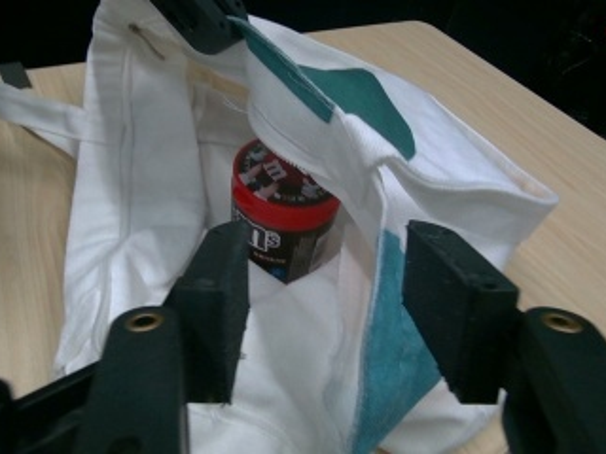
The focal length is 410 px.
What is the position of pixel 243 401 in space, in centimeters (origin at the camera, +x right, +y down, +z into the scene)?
(-2.4, 7.0, 16.3)

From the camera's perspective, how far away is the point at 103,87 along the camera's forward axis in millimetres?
307

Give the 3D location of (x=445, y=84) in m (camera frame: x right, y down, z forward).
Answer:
(0.168, -0.169, 0.488)

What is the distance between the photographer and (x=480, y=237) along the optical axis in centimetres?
22.0

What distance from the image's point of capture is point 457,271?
3.03 inches

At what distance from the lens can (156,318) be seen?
0.222 ft

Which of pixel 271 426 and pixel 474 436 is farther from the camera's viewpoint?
pixel 474 436

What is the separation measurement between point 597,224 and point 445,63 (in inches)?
10.79

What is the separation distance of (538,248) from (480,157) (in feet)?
0.429

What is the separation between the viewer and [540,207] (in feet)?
0.723

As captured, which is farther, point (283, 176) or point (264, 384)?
point (283, 176)

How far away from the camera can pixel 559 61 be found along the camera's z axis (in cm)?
160.5

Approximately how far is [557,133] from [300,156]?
1.304ft

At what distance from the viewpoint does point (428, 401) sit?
0.679 feet

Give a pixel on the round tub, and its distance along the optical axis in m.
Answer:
(285, 222), 0.221 m

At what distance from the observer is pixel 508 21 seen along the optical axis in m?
1.292

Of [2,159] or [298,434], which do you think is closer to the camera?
[298,434]

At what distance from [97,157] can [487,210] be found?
0.805ft
